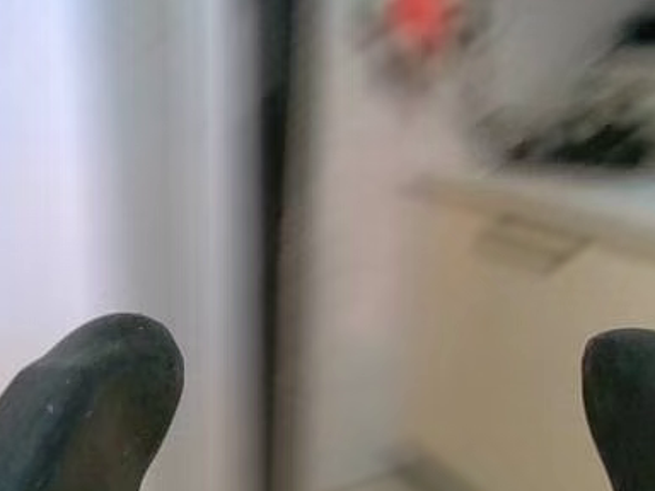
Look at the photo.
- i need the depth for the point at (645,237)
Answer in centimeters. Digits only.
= 91
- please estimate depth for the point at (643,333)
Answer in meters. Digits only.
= 0.10
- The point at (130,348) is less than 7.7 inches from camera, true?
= yes
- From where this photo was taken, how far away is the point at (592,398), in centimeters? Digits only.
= 10
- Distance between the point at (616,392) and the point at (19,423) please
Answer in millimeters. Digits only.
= 74
